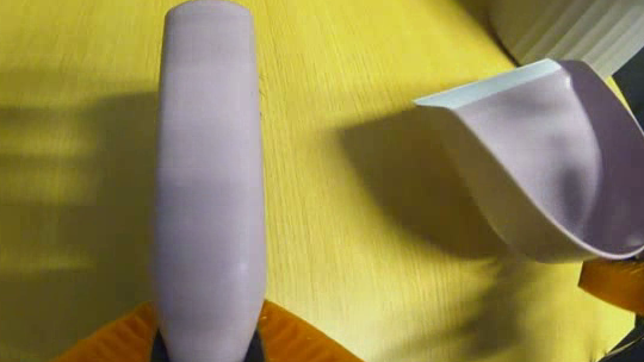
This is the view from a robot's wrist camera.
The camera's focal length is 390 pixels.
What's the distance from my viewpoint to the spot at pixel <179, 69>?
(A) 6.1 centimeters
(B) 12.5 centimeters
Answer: (B) 12.5 centimeters
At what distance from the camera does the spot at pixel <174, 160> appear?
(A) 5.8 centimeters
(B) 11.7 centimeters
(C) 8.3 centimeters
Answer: (B) 11.7 centimeters
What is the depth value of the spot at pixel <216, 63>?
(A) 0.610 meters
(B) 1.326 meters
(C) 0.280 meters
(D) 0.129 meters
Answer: (D) 0.129 meters
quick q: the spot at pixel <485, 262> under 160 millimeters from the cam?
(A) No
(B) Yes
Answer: (A) No
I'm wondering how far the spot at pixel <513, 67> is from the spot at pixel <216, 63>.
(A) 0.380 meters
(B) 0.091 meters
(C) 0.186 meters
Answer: (A) 0.380 meters
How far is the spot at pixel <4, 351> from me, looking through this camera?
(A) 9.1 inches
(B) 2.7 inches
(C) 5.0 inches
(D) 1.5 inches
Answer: (C) 5.0 inches
